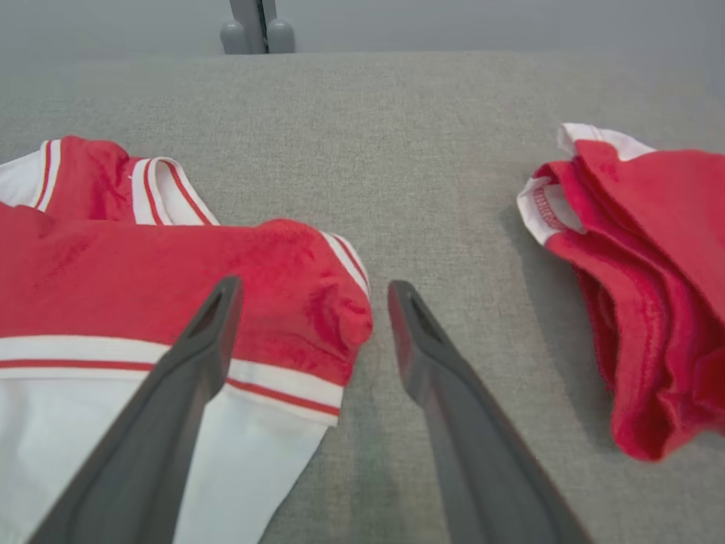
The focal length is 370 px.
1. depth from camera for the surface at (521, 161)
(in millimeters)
Somewhere near 236 mm.
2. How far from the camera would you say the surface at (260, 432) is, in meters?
Close to 0.149 m.
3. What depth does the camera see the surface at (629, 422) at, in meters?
I'd estimate 0.153 m.
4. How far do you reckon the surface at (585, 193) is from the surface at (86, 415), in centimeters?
roughly 23.8 cm
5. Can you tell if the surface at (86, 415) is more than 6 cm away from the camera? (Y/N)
Y
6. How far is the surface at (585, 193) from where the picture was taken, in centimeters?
Looks like 17.8 cm.
